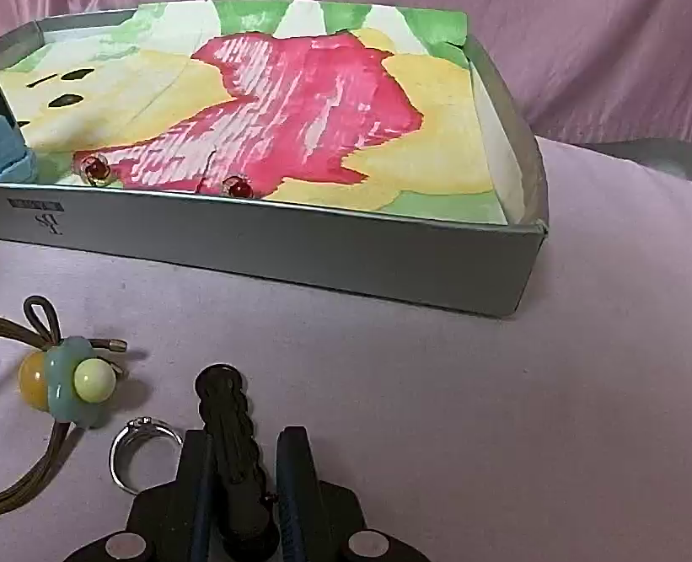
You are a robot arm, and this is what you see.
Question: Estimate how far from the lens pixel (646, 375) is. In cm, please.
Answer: 15.8cm

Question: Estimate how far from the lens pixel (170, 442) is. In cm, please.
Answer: 12.3cm

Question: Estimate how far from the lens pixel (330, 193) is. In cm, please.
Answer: 20.7cm

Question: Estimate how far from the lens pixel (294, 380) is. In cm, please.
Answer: 14.2cm

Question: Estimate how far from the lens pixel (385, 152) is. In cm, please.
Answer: 23.8cm

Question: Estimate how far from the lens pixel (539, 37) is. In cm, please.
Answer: 84.8cm

